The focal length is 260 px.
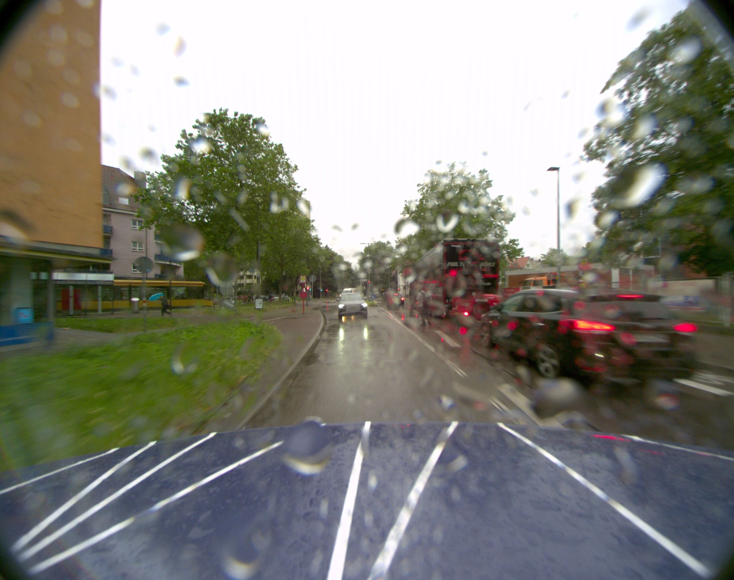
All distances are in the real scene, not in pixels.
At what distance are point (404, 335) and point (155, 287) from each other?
25.0m

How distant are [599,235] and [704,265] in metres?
4.08

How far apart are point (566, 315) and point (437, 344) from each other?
4494 mm

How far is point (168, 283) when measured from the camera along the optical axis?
2420cm

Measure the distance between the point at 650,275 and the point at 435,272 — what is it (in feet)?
155

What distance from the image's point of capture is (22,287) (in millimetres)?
7481

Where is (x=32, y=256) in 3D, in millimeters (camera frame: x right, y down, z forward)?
(-8848, -962, 6800)

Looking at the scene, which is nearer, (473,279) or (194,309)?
(473,279)

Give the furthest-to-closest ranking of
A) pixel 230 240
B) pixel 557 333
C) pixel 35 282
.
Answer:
pixel 230 240
pixel 35 282
pixel 557 333

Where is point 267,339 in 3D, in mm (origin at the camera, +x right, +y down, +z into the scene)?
(-3177, 1476, 8141)

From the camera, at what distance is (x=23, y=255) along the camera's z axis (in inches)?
261

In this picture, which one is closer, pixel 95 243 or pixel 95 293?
pixel 95 243

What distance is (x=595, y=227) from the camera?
1445 cm

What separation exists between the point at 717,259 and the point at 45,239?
75.8 ft

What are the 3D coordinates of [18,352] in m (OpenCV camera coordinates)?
(-9.64, 1.64, 7.10)

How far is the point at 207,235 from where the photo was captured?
21775 millimetres

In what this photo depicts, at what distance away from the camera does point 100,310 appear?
1934 centimetres

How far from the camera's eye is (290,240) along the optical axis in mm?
36768

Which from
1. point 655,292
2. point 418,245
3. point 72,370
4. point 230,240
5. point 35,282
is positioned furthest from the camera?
point 418,245

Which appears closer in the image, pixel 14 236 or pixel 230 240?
pixel 14 236

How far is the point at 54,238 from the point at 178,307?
1903 centimetres

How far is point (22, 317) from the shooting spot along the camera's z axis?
7.32 meters

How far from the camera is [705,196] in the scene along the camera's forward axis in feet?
29.7
